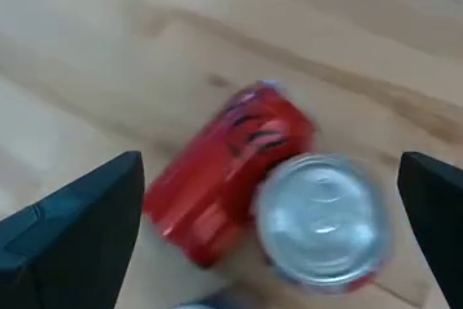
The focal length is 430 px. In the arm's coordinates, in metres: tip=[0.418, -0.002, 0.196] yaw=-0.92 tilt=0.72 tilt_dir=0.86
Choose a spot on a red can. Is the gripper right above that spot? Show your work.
Red can: at (258, 133)
Spot straight below the gripper: (302, 207)
Gap right in the image: about -0.028 m
Gap up in the image: about 0.050 m
Image right, in the arm's axes = (cos(yaw), sin(yaw)) = (cos(-0.92), sin(-0.92)) = (0.606, -0.796)
Image up, in the arm's axes = (-sin(yaw), cos(yaw)) = (0.796, 0.606)
Move = gap right * image right + gap up * image up = -0.028 * (0.606, -0.796) + 0.050 * (0.796, 0.606) = (0.023, 0.053) m
Target = tip + move = (0.418, -0.002) + (0.023, 0.053) = (0.441, 0.051) m
Length of the move = sqrt(0.023^2 + 0.053^2) = 0.058 m
Lined up (within 0.02 m)? 0.058 >= 0.02, so no
